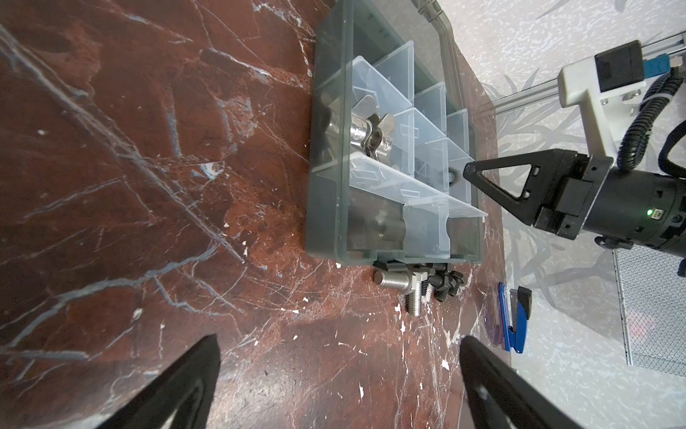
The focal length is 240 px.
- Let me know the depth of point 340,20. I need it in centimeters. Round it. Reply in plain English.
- Point 340,20 has a depth from the camera of 18 centimeters.
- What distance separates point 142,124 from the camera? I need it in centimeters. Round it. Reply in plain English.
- The range from the camera to point 142,124 is 13 centimeters.
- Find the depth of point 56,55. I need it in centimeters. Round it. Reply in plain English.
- The depth of point 56,55 is 11 centimeters.
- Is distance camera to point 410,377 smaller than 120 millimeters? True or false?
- false
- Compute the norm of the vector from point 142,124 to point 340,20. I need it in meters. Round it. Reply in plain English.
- The actual distance between point 142,124 and point 340,20 is close to 0.15 meters.
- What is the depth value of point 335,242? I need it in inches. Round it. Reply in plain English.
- From the viewpoint of this photo, point 335,242 is 6 inches away.
